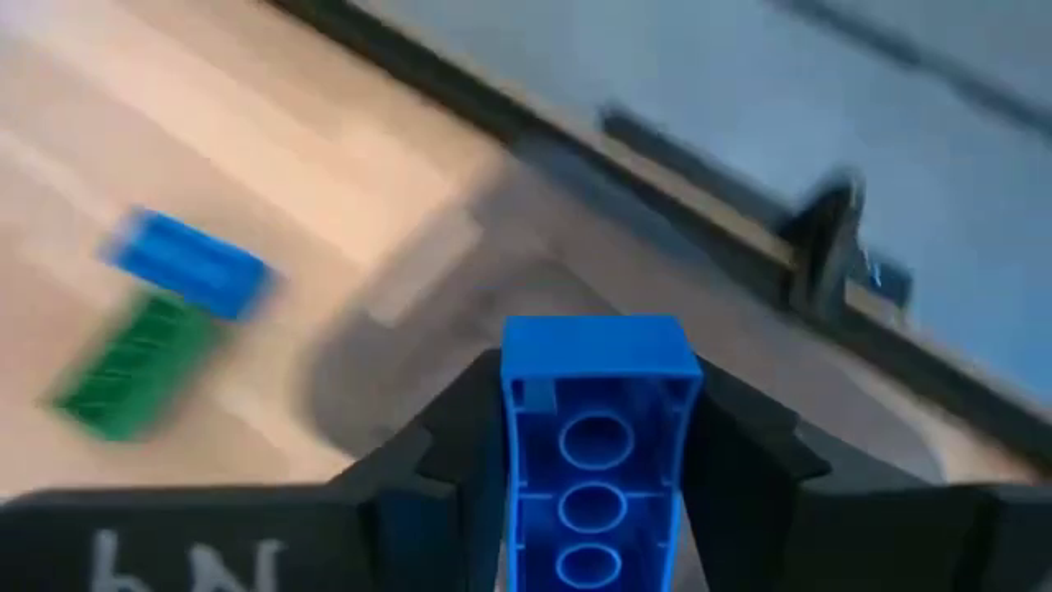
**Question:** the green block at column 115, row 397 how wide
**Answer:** 1.4 in

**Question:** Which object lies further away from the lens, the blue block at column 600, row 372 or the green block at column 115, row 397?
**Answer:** the green block

